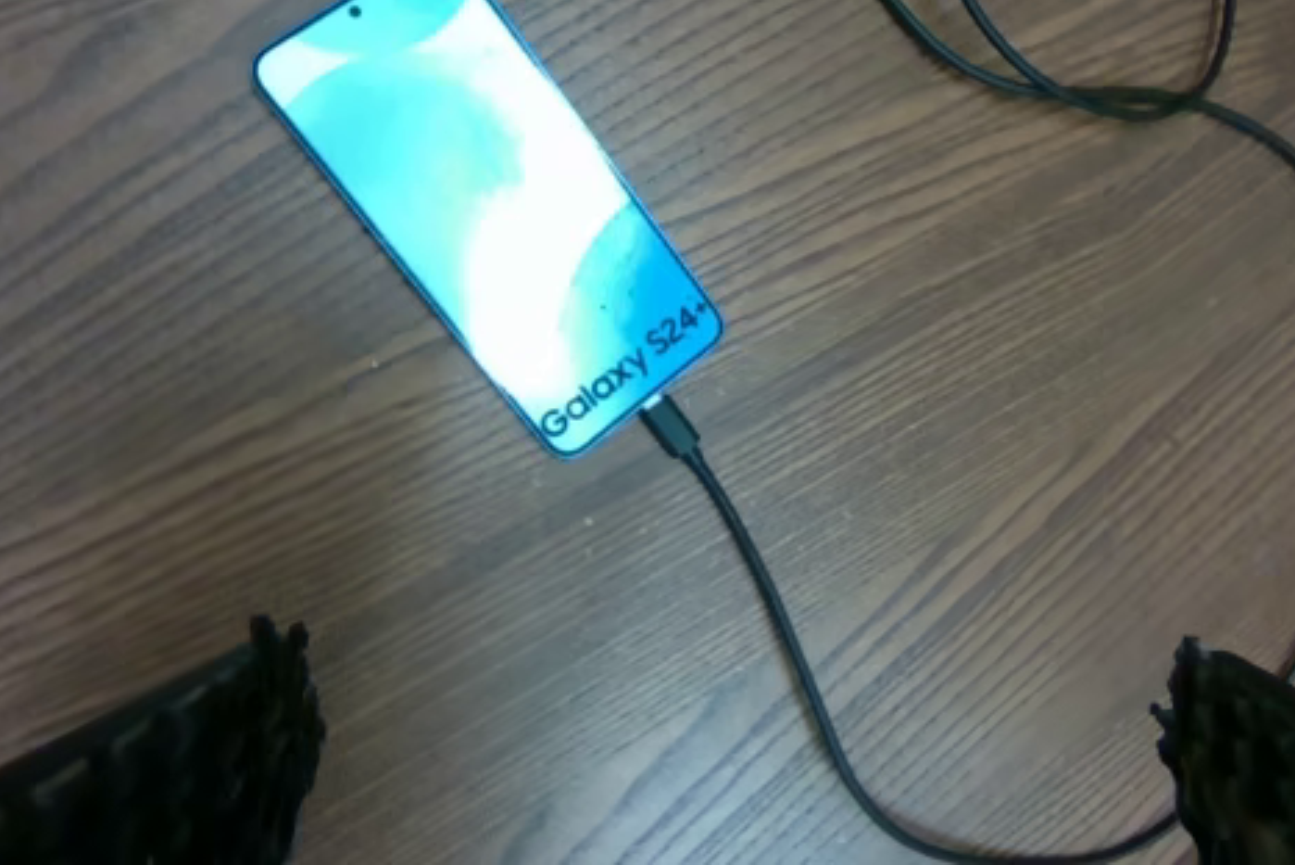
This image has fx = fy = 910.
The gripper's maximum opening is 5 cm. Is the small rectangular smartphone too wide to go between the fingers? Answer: Yes
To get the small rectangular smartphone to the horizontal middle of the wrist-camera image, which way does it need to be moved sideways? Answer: Right
